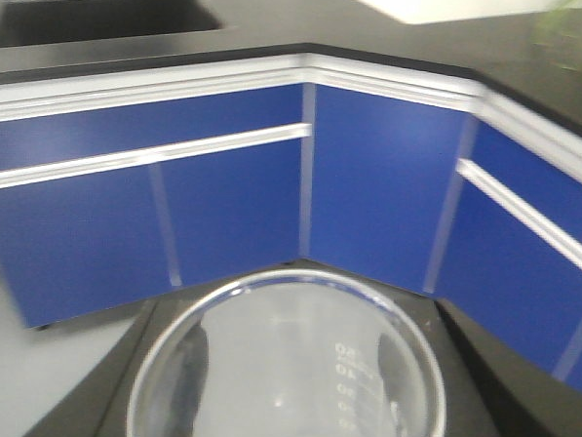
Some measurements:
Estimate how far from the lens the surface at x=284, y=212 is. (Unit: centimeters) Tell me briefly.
133.4 cm.
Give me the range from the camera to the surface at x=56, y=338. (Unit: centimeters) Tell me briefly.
Its depth is about 133.7 cm.
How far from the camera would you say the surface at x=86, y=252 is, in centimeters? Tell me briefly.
I'd say 118.2 cm.
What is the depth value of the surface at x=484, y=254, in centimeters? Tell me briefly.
That's 109.7 cm.
